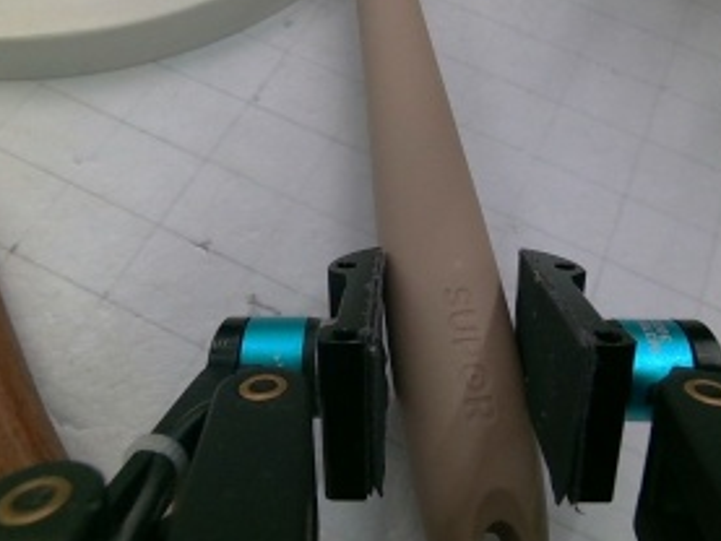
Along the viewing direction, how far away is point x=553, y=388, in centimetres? 7.3 cm
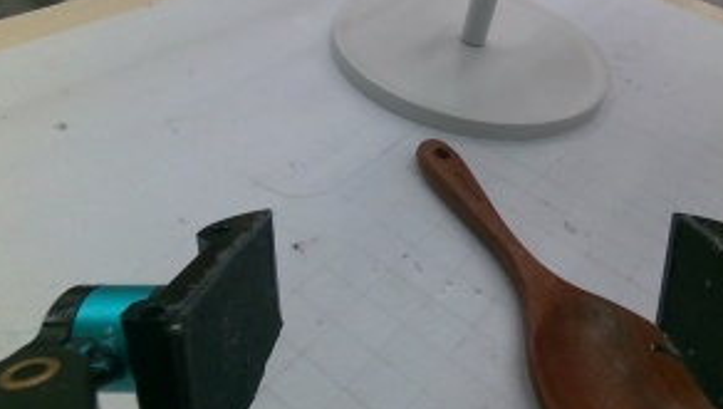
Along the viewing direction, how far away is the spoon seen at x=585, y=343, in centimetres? 22.0 cm
